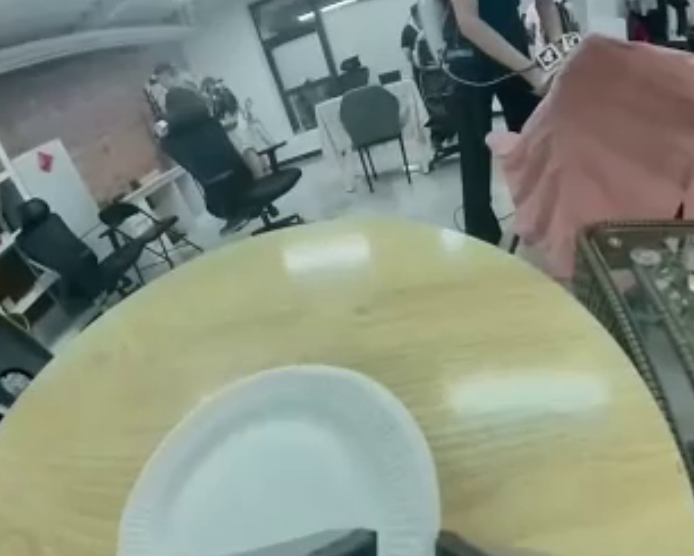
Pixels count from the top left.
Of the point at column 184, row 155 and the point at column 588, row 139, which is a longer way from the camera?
The point at column 184, row 155
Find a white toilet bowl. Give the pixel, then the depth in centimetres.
I don't see any white toilet bowl in this image.
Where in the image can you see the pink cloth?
column 620, row 128
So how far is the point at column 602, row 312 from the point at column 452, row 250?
15.4 centimetres
